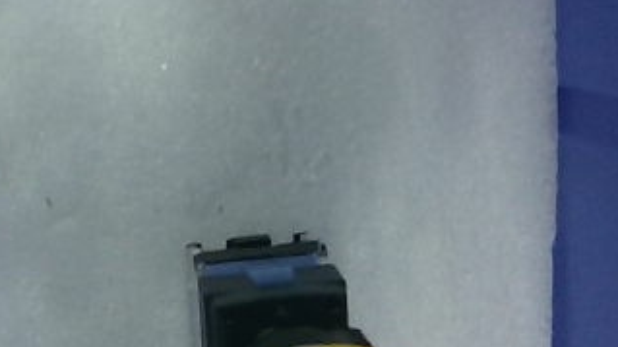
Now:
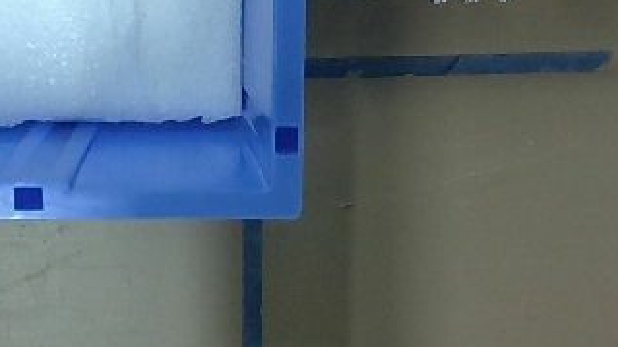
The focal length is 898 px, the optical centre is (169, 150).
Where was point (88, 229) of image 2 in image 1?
out of view
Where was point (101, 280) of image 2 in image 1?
out of view
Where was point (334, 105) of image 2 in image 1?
out of view
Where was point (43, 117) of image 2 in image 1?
out of view
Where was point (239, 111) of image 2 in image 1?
out of view
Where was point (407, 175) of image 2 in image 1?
out of view
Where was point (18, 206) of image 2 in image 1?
out of view
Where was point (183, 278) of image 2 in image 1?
out of view
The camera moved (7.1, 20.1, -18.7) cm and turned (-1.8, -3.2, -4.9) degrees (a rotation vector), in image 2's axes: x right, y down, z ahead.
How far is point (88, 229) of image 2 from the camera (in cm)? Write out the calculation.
Same point in image 1: out of view, so can't triangulate
Estimated depth ≈ 47.5 cm
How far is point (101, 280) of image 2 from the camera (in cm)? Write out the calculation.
Same point in image 1: out of view, so can't triangulate
Estimated depth ≈ 48.0 cm
